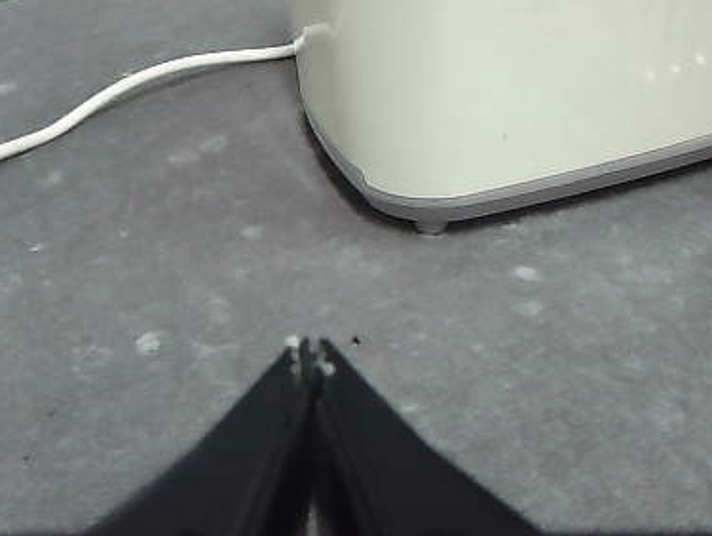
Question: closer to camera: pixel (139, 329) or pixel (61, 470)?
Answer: Pixel (61, 470).

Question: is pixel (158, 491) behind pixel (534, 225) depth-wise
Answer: Nope.

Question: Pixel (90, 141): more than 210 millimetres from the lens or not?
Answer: Yep.

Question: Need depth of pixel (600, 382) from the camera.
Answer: 287 millimetres.

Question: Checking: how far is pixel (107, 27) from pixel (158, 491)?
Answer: 559 millimetres.

